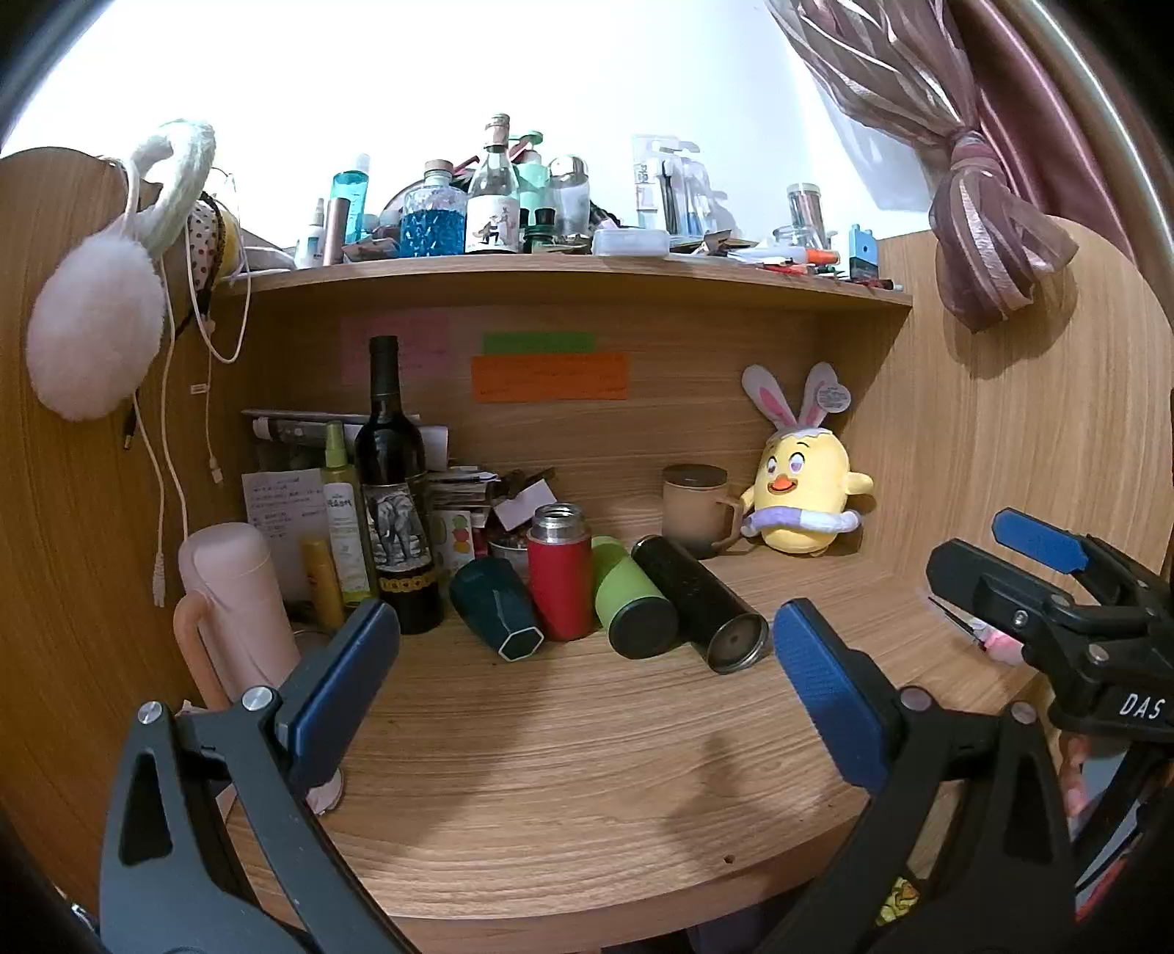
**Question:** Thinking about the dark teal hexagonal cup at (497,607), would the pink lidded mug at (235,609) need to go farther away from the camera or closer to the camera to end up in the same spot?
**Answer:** farther

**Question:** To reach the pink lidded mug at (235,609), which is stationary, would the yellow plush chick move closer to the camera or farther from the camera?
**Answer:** closer

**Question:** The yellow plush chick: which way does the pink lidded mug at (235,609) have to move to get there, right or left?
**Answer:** right

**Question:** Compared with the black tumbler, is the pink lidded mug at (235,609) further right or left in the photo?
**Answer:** left

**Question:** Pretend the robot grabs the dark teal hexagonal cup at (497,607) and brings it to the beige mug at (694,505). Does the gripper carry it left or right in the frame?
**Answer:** right

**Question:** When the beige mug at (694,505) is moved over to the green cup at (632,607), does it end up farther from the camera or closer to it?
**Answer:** closer

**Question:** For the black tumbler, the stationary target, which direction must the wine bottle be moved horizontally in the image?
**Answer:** right

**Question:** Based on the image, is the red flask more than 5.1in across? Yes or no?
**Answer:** no

